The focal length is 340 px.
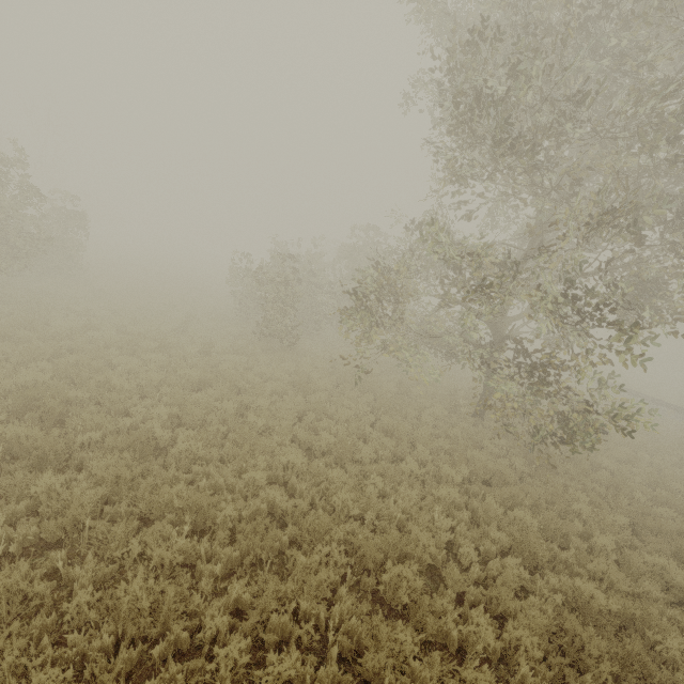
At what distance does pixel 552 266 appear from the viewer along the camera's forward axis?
7.08 meters

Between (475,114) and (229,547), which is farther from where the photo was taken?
(475,114)

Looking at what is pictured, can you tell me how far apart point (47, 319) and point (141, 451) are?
9763 millimetres

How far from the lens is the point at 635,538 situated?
8.13m

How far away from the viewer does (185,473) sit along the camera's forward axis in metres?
7.11

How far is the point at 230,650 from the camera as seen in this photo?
3.98 meters

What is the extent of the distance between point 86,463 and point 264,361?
8509 mm

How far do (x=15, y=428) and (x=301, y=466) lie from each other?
533cm

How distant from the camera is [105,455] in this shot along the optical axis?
6617 millimetres

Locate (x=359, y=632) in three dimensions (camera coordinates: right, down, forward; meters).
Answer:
(0.23, 3.86, 4.55)

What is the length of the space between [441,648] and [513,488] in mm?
4653

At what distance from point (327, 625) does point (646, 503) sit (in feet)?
34.1

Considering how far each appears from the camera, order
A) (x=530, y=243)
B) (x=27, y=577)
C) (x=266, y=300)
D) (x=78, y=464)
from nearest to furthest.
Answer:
1. (x=27, y=577)
2. (x=78, y=464)
3. (x=530, y=243)
4. (x=266, y=300)

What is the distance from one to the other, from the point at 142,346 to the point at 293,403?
604 cm

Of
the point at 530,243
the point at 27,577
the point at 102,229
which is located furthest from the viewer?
the point at 102,229

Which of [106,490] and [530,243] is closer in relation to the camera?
[106,490]

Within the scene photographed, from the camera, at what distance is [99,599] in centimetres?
444

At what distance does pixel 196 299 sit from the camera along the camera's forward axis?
865 inches

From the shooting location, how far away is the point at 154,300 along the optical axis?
1900cm

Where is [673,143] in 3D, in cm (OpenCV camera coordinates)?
(635, -380, 655)

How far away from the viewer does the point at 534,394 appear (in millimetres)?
8750

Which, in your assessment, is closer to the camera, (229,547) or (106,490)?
(229,547)
